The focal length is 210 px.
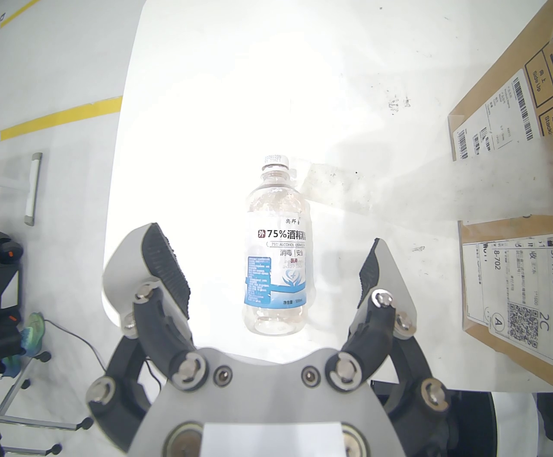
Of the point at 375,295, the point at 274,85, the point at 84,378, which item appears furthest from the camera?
the point at 84,378

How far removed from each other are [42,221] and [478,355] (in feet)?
6.271

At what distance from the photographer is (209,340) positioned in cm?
26.9

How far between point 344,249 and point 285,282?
90 mm

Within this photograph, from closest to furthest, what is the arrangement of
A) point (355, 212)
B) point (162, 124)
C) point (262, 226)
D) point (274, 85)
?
point (262, 226), point (355, 212), point (274, 85), point (162, 124)

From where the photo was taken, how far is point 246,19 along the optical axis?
0.281 meters

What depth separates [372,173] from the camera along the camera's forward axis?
23.2cm

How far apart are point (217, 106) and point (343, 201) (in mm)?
215

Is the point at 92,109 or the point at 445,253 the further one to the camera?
the point at 92,109

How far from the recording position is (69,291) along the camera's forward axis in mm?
1107

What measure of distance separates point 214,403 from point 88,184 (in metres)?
1.489

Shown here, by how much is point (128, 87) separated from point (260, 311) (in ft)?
1.338

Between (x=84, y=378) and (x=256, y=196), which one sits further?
(x=84, y=378)

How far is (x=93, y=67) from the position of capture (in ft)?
3.818

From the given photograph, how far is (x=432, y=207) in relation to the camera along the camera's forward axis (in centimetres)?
21.6

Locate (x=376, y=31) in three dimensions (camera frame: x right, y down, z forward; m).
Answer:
(0.134, -0.249, 0.238)

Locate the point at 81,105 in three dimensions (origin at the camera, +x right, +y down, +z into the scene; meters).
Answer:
(-1.150, -0.763, 1.164)

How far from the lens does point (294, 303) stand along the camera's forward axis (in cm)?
18.8

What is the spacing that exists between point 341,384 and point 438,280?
8.75 inches

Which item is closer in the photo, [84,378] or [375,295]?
[375,295]

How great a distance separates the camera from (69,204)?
1.137 m

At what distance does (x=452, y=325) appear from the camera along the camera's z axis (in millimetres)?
205

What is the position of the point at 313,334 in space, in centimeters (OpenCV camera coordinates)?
(5.2, 12.1, 23.9)
